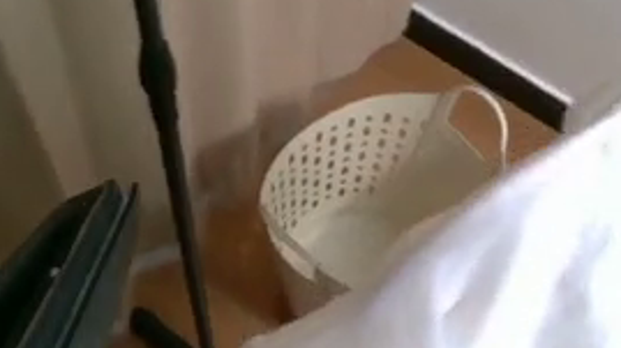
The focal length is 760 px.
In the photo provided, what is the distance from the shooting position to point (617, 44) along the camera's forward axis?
1329mm

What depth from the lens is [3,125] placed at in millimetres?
913

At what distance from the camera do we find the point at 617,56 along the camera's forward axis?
4.409ft

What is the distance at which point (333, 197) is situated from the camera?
1.378 metres

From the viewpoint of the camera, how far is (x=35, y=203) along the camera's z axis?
1.037 m

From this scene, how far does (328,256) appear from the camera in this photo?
4.389ft

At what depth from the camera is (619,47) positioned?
1.331m

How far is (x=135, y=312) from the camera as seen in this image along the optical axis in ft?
4.492

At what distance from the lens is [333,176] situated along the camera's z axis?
4.472ft
